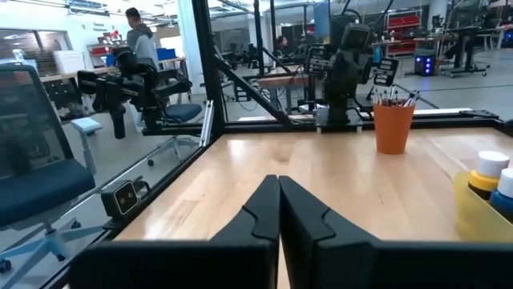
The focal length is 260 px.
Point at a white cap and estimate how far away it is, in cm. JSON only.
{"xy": [492, 160], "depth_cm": 28.9}
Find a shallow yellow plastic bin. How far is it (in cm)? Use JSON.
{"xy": [483, 225], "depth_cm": 27.8}
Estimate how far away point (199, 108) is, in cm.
287.1
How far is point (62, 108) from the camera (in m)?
3.774
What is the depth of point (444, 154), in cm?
53.0
